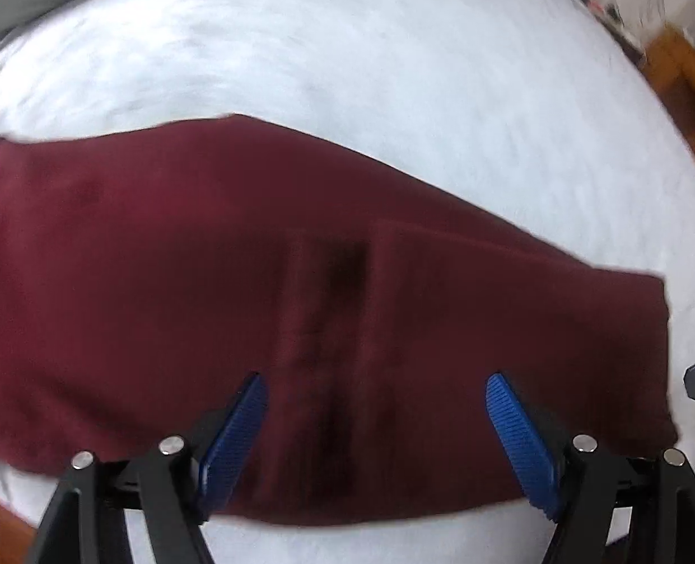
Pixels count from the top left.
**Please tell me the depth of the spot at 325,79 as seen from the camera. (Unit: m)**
0.258 meters.

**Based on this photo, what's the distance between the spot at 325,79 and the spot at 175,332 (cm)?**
23.3 centimeters.

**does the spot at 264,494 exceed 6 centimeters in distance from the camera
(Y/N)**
Y.

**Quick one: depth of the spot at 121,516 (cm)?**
5.7 centimeters.

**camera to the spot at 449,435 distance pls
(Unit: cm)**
15.7 centimeters.

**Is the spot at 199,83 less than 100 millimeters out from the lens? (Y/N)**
N.

